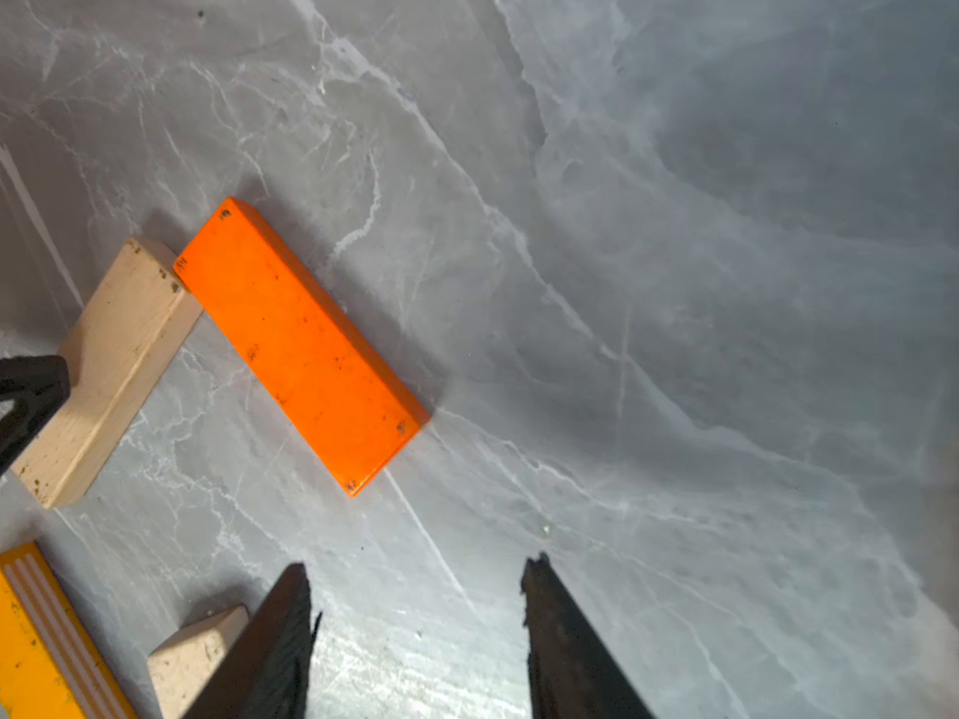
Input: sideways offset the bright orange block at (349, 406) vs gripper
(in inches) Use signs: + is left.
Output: +0.8
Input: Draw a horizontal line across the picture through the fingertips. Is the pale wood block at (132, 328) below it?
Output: no
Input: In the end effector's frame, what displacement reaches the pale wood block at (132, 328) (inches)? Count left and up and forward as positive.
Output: (+3.8, +0.5, +3.1)
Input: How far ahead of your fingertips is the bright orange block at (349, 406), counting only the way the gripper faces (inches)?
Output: 2.0
